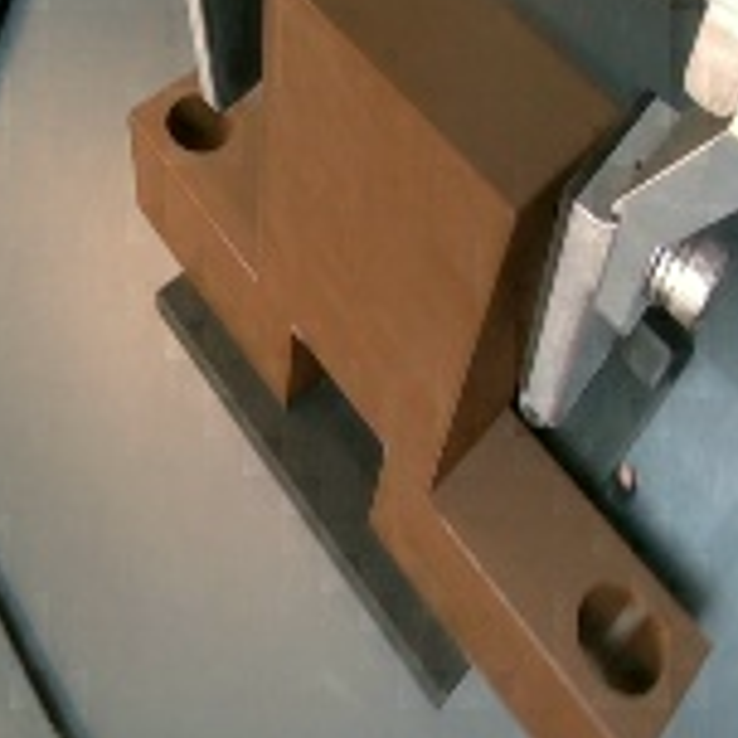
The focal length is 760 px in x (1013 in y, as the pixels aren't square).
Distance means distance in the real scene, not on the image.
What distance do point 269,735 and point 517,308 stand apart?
0.163 meters

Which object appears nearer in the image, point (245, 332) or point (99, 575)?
point (245, 332)

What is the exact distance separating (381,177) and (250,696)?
0.556 feet

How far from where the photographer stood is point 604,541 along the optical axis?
17.5 cm

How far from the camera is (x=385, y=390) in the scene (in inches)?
6.56

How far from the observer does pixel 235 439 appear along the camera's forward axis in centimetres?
25.9

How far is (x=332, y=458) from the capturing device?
0.683 feet

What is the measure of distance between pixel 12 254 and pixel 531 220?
25.7 centimetres

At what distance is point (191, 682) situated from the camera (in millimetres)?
271

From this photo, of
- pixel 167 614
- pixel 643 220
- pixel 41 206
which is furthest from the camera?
pixel 41 206

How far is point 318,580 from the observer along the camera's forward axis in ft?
0.804

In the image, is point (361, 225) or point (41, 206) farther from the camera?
point (41, 206)

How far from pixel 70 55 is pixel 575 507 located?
23.2 centimetres

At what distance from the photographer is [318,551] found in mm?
245

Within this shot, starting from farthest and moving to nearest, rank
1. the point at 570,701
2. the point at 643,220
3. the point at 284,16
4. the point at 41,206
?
1. the point at 41,206
2. the point at 570,701
3. the point at 284,16
4. the point at 643,220

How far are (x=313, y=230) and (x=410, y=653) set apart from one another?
83 mm

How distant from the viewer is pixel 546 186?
121mm

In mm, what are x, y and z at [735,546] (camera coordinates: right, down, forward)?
(90, 33, 189)

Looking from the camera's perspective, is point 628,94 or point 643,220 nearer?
point 643,220

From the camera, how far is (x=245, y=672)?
0.851 feet

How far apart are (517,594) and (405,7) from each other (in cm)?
9.4

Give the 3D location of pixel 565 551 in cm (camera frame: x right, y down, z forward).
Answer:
(4.4, 3.1, 17.2)

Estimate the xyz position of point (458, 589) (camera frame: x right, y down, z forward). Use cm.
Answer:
(2.1, 3.9, 17.8)
